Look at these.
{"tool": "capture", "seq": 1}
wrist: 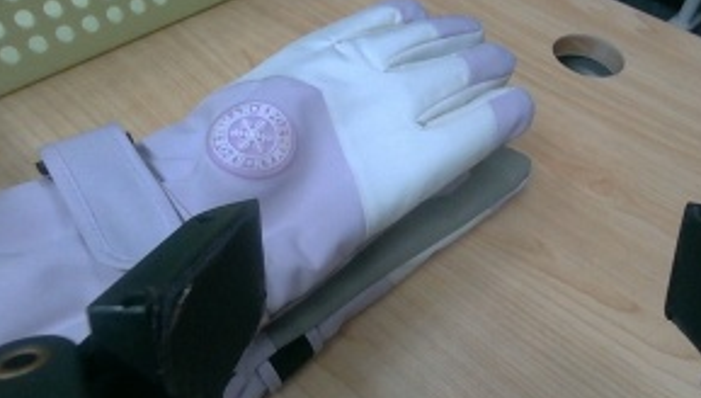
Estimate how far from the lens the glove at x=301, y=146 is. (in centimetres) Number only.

19.1

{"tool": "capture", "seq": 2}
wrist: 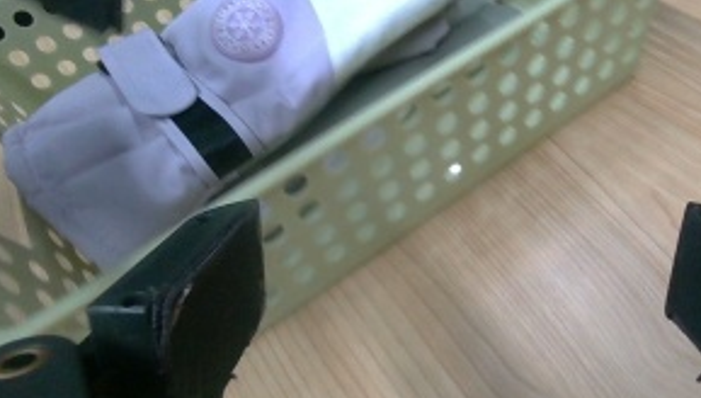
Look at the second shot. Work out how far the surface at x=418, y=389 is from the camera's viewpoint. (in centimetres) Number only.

19.4

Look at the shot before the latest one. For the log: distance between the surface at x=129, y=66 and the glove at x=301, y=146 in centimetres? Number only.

19.7

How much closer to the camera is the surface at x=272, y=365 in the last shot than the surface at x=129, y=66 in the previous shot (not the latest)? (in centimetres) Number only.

12.2

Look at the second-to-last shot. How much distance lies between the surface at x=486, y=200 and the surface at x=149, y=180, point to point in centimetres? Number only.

14.7

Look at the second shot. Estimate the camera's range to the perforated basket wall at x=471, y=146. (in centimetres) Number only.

21.4

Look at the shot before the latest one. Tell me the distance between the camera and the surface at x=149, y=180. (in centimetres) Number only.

17.9

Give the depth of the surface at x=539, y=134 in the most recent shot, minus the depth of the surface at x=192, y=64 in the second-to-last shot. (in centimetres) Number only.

-10.1

